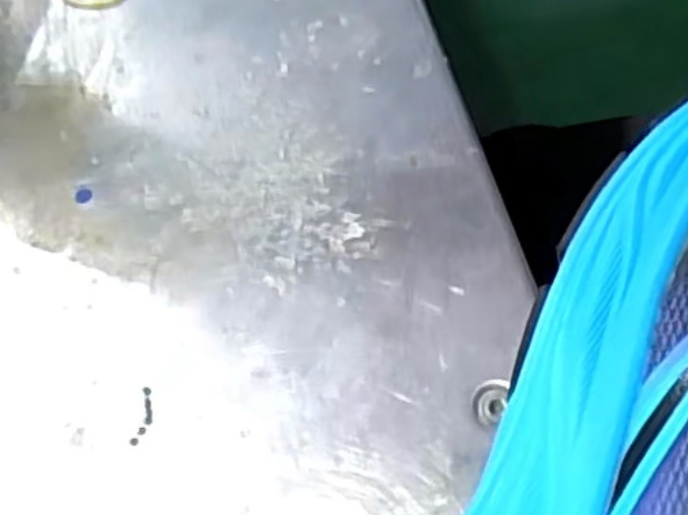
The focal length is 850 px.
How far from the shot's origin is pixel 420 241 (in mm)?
284

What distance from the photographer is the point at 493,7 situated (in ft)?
3.738

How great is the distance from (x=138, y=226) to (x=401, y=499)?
12.7cm

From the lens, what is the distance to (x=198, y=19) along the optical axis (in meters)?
0.331

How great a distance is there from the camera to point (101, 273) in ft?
0.974

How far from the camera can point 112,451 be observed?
0.274 m

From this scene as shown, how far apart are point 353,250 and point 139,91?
0.344 feet

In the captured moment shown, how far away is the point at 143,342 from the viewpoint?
286 millimetres

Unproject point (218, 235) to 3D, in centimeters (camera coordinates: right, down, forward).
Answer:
(-4.2, -0.8, 29.8)

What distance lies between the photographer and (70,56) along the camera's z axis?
0.334 m

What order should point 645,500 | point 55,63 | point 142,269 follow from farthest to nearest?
1. point 55,63
2. point 142,269
3. point 645,500

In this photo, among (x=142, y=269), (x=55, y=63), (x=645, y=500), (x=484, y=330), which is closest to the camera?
(x=645, y=500)

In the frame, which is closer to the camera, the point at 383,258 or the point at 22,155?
the point at 383,258

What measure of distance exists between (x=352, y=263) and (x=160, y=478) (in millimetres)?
86

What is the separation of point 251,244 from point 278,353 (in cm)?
4.0

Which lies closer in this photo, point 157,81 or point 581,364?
point 581,364

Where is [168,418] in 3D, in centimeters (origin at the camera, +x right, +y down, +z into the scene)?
(-5.3, 4.8, 27.6)

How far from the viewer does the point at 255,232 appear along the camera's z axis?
296 millimetres

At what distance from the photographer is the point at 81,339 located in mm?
289

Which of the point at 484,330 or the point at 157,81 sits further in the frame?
the point at 157,81

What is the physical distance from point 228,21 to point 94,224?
0.302 ft

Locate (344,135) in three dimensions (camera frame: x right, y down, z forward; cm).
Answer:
(0.0, -4.3, 30.3)

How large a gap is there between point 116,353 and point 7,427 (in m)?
0.036
